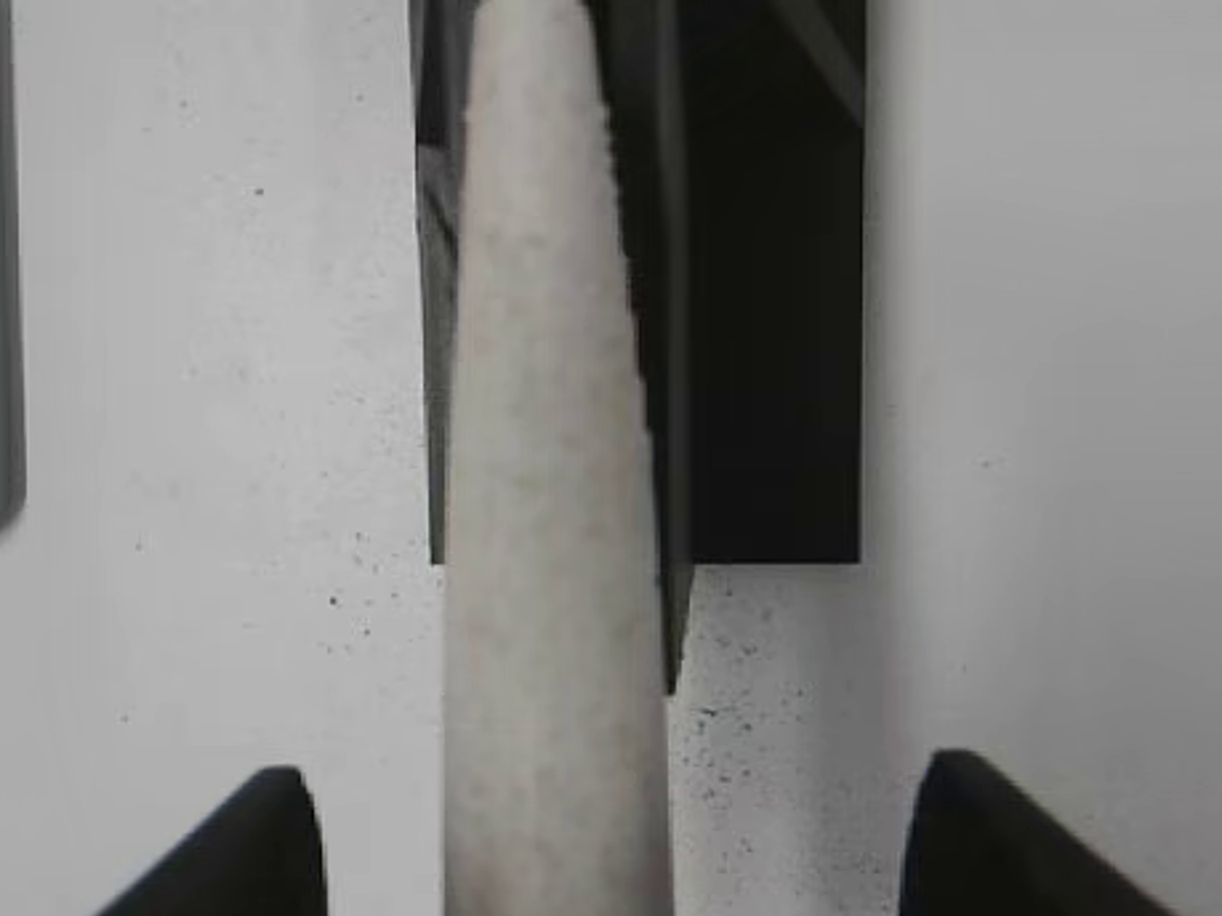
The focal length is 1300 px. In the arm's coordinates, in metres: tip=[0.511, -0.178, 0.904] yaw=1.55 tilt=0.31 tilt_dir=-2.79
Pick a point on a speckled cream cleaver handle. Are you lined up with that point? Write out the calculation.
Speckled cream cleaver handle: pixel (557, 872)
Where the gripper would land: (618, 863)
Offset right in the picture ≈ -0.003 m
Offset up in the picture ≈ 0.007 m
Picture right, in the arm's axes = (cos(yaw), sin(yaw)) = (cos(1.55), sin(1.55)) = (0.021, 1.000)
Picture up, in the arm's axes = (-sin(yaw), cos(yaw)) = (-1.000, 0.021)
Move = offset right × picture right + offset up × picture up = -0.003 × (0.021, 1.000) + 0.007 × (-1.000, 0.021) = (-0.007, -0.003) m
Target = tip + move = (0.511, -0.178) + (-0.007, -0.003) = (0.504, -0.181) m
Distance to move = √((-0.007)² + (-0.003)²) = 0.008 m
Lined up (within 0.02 m)? 0.008 < 0.02, so yes
